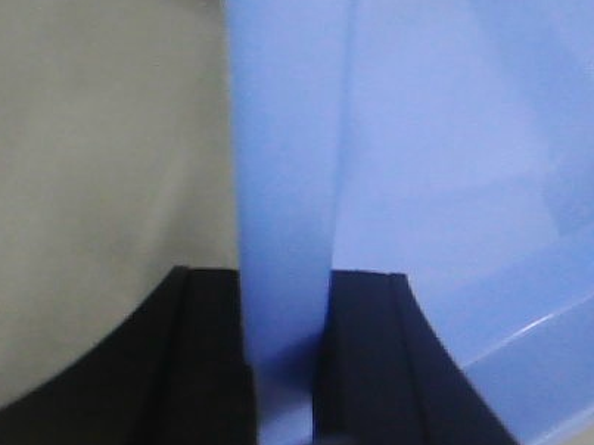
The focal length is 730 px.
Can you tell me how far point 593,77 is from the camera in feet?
0.743

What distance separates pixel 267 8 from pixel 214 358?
44 millimetres

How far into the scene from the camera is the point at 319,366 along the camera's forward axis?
103 mm

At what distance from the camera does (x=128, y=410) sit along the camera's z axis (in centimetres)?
7.4

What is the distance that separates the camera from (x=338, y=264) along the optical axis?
215 millimetres

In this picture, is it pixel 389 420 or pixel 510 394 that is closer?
pixel 389 420

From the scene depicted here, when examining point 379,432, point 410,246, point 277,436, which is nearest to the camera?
point 379,432

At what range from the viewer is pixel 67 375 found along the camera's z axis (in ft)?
0.264

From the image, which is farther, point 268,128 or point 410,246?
point 410,246

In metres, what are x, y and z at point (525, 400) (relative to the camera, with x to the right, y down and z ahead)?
(0.067, 0.052, 0.223)

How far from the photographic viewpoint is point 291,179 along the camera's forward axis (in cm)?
9.7

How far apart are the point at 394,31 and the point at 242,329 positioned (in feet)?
0.408

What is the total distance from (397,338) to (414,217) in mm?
132

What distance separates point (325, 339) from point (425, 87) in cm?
12.5

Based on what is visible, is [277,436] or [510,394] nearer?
[277,436]

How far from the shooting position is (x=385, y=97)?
0.689ft

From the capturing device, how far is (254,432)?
8.0 centimetres

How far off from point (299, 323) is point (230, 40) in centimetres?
4.0

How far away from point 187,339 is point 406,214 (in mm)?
138

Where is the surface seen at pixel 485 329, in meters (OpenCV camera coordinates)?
(0.059, 0.033, 0.237)

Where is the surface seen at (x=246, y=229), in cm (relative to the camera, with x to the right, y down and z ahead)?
(-0.7, 0.1, 9.8)

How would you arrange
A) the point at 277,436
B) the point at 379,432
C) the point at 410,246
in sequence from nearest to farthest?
the point at 379,432 → the point at 277,436 → the point at 410,246

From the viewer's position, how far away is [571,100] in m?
0.226
